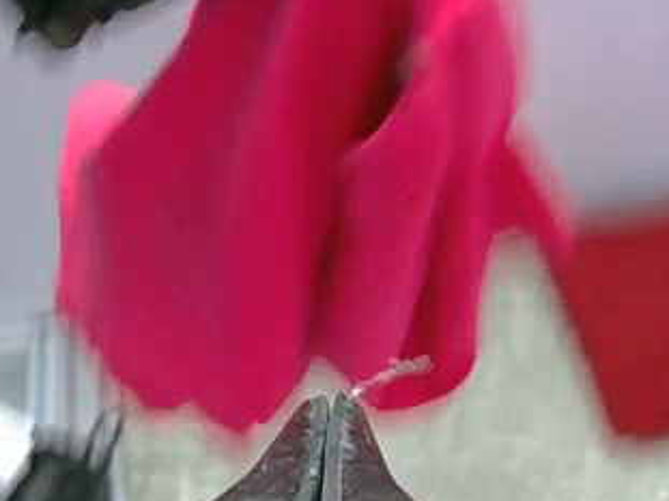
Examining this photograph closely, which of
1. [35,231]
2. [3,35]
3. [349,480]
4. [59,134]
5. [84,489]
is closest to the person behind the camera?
[349,480]

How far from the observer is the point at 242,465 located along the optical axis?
73.7 cm

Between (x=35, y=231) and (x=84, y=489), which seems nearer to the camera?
(x=84, y=489)

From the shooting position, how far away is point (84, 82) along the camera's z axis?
0.752m

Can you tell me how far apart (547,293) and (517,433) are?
17.2 cm

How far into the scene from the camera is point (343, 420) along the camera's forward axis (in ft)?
0.431

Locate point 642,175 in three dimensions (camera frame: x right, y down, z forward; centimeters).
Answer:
(34.8, -8.4, 95.3)

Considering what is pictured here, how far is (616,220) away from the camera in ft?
2.907

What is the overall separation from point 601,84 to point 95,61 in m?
0.491

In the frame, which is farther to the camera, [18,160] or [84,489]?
[18,160]

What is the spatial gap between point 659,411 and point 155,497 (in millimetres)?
439

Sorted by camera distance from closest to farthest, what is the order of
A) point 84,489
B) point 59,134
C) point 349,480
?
point 349,480 → point 84,489 → point 59,134

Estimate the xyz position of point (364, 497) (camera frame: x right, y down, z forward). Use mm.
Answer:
(4, 29, 96)

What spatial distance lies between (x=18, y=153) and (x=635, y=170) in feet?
2.114

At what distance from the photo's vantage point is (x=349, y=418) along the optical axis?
5.19 inches

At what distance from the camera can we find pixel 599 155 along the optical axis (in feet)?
3.028

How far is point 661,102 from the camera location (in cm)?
89.7

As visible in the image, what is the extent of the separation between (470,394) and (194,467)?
25.6cm

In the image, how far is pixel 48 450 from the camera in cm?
59.9

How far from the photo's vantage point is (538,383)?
762 mm

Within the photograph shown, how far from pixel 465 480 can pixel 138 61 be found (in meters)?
0.455

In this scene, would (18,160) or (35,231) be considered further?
(35,231)

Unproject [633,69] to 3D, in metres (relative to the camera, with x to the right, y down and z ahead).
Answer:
(0.304, -0.183, 0.865)
